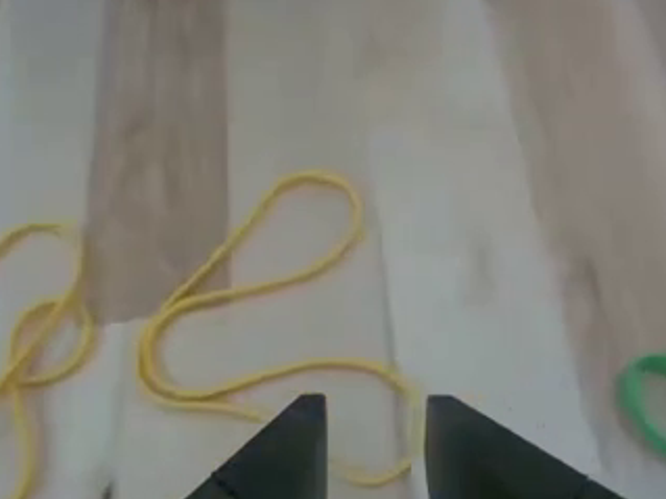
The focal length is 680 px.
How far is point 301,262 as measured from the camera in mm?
193

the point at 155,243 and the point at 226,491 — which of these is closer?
the point at 226,491

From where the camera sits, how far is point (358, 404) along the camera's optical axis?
0.171 m

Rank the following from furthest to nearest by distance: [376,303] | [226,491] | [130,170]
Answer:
1. [130,170]
2. [376,303]
3. [226,491]

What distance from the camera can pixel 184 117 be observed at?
0.738 feet

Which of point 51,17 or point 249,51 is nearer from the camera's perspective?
point 249,51

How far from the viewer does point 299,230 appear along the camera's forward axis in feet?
0.651

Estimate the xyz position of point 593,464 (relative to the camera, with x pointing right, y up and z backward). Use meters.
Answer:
(0.061, -0.051, -0.157)

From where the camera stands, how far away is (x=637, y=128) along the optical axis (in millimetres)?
201

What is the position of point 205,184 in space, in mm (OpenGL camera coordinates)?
(-39, 20, -211)

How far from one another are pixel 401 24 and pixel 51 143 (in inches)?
4.87

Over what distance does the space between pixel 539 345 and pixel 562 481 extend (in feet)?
0.336

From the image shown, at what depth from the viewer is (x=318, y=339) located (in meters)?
0.181

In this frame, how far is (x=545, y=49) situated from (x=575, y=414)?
0.386 feet

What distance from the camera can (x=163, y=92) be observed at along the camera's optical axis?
231 millimetres

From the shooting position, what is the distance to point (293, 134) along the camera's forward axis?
216mm

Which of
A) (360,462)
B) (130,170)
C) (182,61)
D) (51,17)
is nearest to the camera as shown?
(360,462)

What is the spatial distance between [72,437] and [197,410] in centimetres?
3.5

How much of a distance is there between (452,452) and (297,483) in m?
0.026

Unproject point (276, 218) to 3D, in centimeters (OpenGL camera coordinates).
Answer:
(-1.7, 0.9, -20.1)

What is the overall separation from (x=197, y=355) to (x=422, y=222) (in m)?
0.073

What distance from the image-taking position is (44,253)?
8.09 inches
